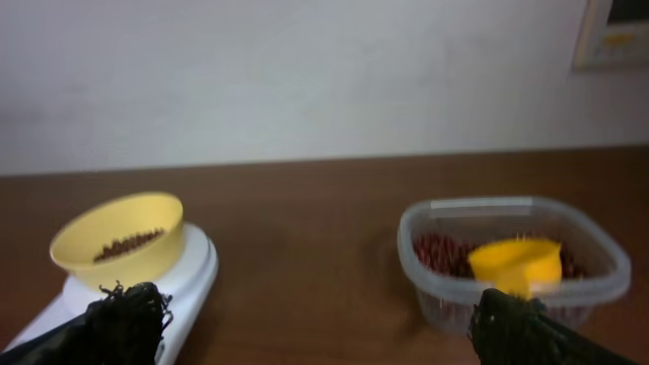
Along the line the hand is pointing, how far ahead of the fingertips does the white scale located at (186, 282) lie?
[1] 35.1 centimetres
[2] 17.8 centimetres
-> [2] 17.8 centimetres
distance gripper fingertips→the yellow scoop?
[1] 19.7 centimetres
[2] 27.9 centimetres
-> [1] 19.7 centimetres
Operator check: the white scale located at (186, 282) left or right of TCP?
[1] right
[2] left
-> [2] left
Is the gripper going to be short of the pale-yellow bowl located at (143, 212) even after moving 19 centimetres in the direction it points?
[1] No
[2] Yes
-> [2] Yes
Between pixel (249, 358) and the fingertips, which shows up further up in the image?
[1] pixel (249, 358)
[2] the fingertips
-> [2] the fingertips
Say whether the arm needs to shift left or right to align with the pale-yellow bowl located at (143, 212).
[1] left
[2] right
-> [1] left
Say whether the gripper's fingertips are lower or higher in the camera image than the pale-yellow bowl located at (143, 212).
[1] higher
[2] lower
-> [2] lower
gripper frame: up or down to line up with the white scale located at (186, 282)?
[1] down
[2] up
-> [1] down
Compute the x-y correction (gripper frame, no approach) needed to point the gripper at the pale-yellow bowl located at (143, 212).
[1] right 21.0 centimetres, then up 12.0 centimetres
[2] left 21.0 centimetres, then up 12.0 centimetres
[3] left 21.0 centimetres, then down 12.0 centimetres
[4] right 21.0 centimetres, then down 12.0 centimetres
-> [3] left 21.0 centimetres, then down 12.0 centimetres
